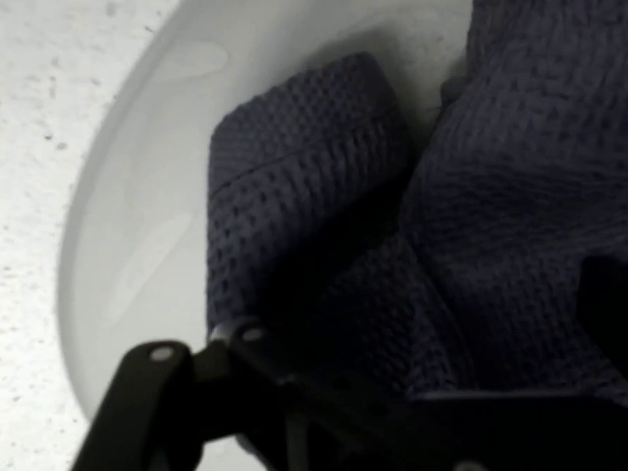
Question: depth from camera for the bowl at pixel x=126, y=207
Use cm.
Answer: 18.4 centimeters.

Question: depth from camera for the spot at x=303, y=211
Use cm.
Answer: 13.2 centimeters.

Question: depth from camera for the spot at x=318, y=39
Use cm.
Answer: 16.1 centimeters.

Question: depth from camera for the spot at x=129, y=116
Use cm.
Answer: 16.6 centimeters.

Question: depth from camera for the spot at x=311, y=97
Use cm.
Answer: 14.2 centimeters.

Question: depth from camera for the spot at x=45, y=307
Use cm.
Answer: 20.1 centimeters.

